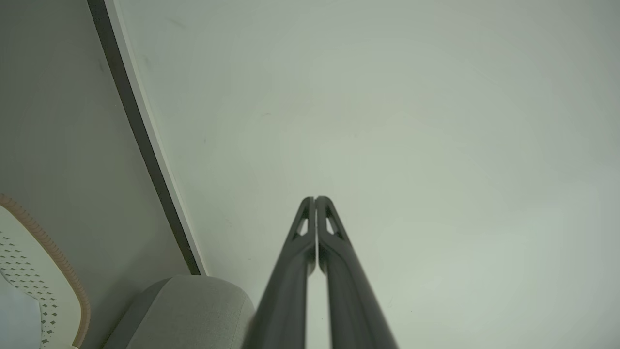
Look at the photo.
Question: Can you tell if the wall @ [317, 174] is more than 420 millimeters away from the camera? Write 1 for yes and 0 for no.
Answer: 1

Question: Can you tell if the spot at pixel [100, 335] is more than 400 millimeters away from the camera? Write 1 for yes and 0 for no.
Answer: 1

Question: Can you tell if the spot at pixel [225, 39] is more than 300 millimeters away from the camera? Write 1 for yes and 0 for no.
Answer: 1

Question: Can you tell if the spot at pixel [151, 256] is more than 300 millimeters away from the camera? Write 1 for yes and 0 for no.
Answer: 1

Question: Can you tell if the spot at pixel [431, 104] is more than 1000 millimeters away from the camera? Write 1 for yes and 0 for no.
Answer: 0

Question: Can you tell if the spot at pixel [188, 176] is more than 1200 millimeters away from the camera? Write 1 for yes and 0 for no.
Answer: 0

